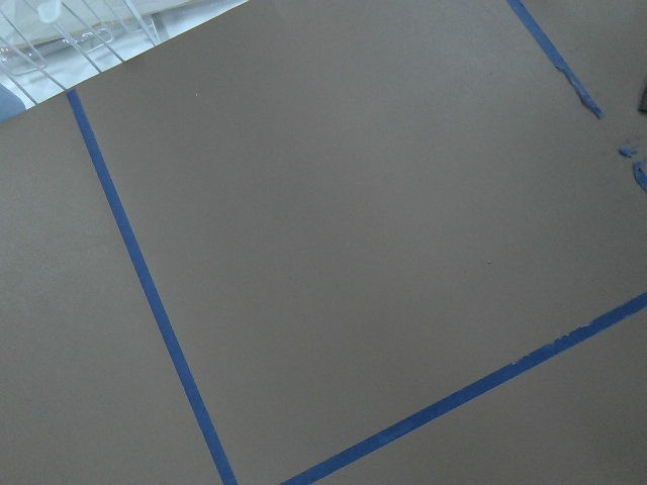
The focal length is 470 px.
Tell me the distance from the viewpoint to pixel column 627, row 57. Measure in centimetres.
40.8
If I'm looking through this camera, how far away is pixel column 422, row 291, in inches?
15.0
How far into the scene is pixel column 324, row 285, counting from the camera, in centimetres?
38.7
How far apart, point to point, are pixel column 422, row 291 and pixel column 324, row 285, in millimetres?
80
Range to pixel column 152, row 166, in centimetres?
42.2
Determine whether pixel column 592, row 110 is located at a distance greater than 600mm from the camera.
no
